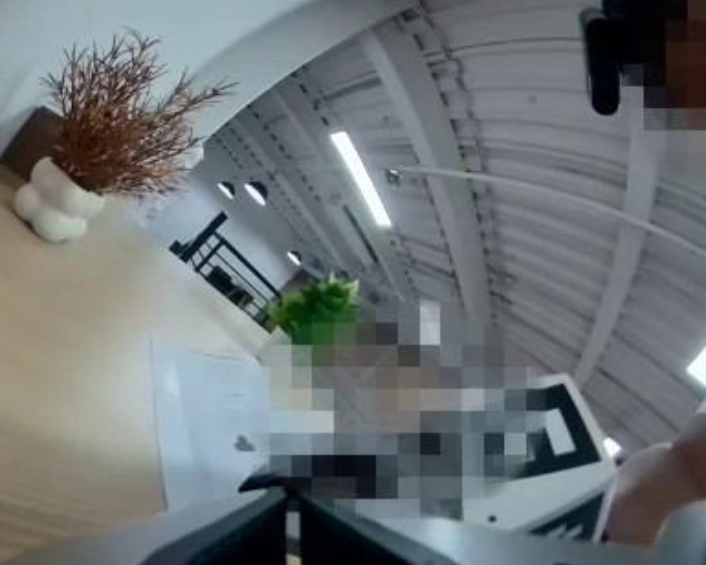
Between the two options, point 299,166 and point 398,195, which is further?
point 299,166

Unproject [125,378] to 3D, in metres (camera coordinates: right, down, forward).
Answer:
(-0.201, 0.076, 0.184)

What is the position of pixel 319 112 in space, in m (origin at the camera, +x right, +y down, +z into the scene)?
(-0.358, -2.248, 3.548)

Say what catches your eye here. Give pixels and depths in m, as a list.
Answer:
- book (202, 419): 0.213 m

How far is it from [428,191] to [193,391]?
134.60 inches

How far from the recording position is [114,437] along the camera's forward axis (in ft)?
0.406

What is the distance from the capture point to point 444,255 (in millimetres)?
3943

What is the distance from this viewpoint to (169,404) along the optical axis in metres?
0.202

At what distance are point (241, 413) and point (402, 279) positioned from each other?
5134mm

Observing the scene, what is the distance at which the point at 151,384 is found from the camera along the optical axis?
209 millimetres

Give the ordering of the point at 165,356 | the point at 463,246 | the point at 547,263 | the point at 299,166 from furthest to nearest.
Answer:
the point at 299,166 → the point at 463,246 → the point at 547,263 → the point at 165,356

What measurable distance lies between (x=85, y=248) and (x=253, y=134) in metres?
5.441

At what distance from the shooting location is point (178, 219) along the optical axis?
16.290ft

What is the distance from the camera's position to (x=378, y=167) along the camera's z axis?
11.824 feet

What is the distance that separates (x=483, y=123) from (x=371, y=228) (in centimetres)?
262.7

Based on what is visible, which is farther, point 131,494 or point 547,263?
point 547,263

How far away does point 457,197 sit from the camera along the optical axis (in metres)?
2.697

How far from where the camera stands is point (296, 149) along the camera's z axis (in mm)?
4812
